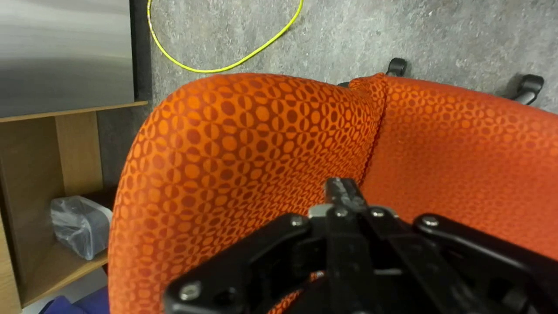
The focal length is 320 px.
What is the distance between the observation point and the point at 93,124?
183.5cm

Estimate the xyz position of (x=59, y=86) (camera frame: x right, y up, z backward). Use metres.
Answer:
(-0.865, 0.279, -1.257)

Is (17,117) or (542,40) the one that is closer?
(542,40)

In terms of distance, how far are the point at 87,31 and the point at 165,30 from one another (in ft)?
1.06

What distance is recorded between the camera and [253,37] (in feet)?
4.18

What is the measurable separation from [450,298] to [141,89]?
5.946ft

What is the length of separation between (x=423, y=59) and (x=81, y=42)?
1.29 meters

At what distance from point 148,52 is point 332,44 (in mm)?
961

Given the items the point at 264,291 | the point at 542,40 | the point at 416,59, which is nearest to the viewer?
the point at 264,291

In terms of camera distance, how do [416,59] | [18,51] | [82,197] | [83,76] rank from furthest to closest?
[82,197], [83,76], [18,51], [416,59]

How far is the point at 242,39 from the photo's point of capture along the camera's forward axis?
4.264ft

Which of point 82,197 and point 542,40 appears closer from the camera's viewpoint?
point 542,40

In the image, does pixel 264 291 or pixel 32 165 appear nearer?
pixel 264 291

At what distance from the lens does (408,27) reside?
987mm

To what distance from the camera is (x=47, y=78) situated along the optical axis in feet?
3.97

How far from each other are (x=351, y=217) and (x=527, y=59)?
1006 mm

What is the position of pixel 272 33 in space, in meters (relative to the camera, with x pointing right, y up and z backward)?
(-0.031, 0.476, -1.230)

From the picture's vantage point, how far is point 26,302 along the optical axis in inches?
55.79

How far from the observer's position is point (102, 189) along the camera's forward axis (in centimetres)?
195.3

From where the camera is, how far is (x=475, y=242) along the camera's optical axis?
0.11m

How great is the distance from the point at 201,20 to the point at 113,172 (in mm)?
1123

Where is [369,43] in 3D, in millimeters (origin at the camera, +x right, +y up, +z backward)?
(295, 376, -1058)

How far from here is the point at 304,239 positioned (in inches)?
4.67
